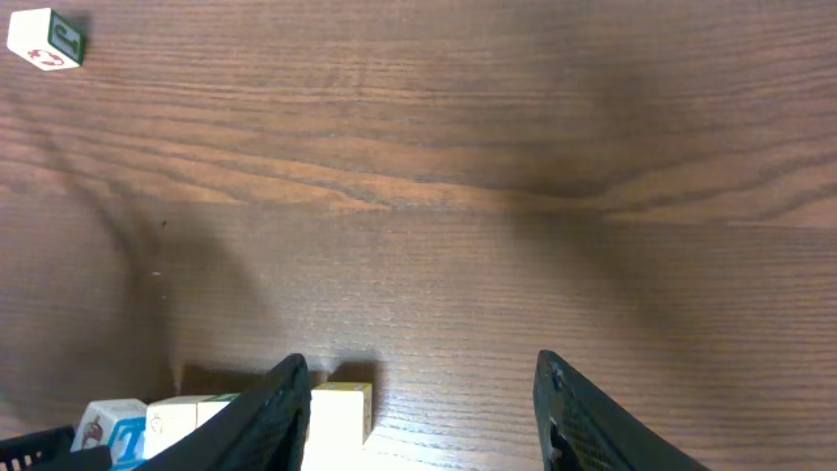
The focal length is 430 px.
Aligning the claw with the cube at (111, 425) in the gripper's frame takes 0.170 m to the left and 0.124 m down.
